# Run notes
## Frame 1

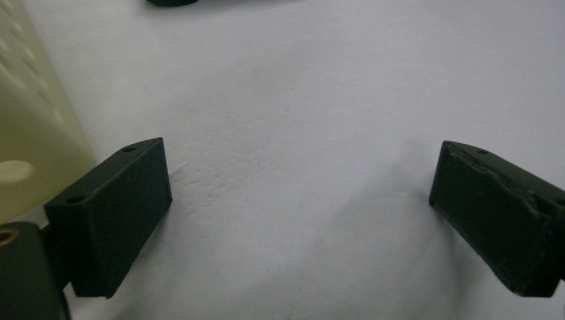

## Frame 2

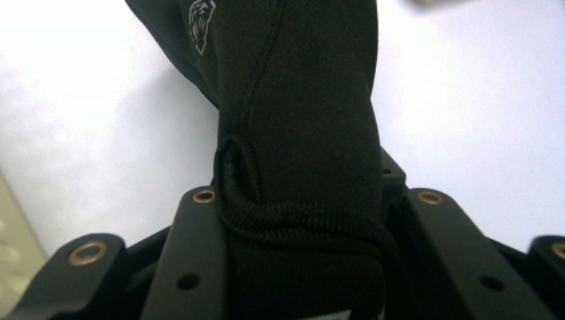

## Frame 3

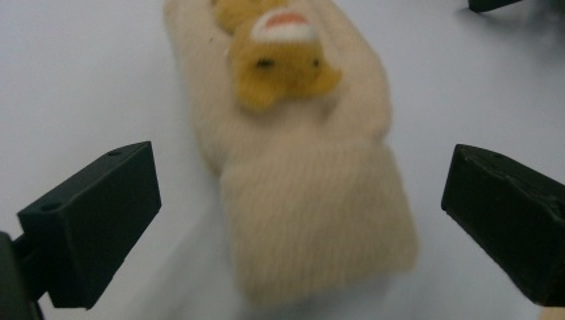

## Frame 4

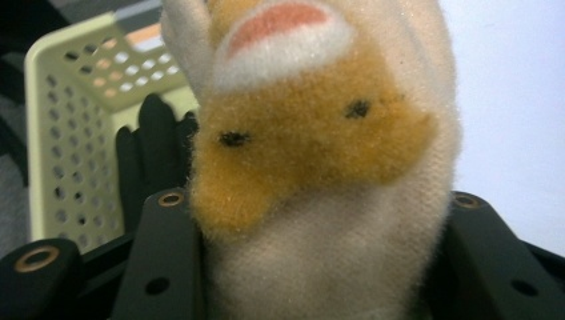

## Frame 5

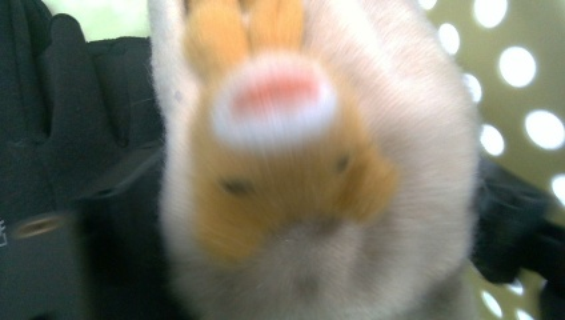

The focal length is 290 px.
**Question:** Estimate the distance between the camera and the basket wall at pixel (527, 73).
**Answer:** 2.4 inches.

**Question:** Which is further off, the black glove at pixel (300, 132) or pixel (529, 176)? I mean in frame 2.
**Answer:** Pixel (529, 176).

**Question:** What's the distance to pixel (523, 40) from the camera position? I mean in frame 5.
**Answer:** 2.4 inches.

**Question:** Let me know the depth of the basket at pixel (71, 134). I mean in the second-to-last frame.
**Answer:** 8.3 inches.

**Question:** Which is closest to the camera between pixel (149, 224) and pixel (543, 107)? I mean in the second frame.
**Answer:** Pixel (149, 224).

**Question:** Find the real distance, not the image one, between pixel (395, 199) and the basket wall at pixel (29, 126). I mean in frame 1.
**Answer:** 4.3 inches.

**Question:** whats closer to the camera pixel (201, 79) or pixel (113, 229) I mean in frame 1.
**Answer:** Pixel (113, 229).

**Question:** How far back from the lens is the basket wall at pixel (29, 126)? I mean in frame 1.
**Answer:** 2.9 inches.

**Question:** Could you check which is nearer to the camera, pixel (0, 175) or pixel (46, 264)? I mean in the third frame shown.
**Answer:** Pixel (46, 264).

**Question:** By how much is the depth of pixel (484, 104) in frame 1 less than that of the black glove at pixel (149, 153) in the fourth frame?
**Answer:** 4.0 inches.

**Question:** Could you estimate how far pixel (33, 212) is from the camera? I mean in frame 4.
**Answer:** 6.5 inches.

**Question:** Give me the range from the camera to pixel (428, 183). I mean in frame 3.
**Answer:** 6.2 inches.

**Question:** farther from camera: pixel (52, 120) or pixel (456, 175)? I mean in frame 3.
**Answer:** Pixel (52, 120).

